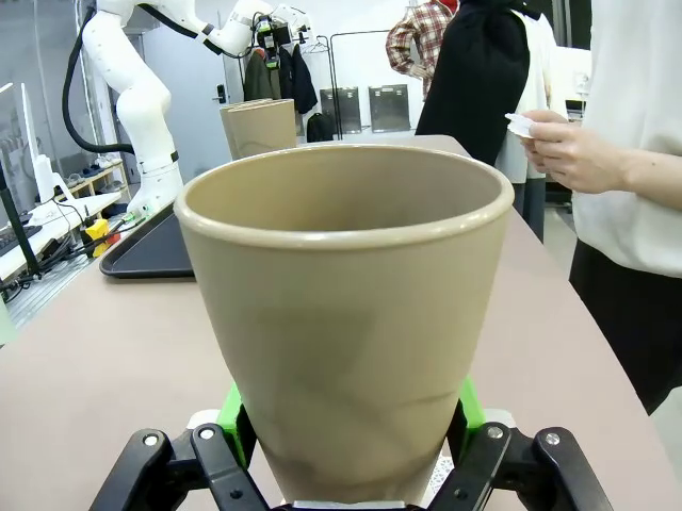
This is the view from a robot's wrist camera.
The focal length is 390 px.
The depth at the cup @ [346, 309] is 6 centimetres.
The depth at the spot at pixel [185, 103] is 406 centimetres.
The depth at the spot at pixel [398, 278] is 6 centimetres.
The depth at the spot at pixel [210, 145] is 429 centimetres.
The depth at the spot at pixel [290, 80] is 388 centimetres.
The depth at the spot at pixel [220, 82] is 390 centimetres.
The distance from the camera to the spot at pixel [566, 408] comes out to 18 centimetres.
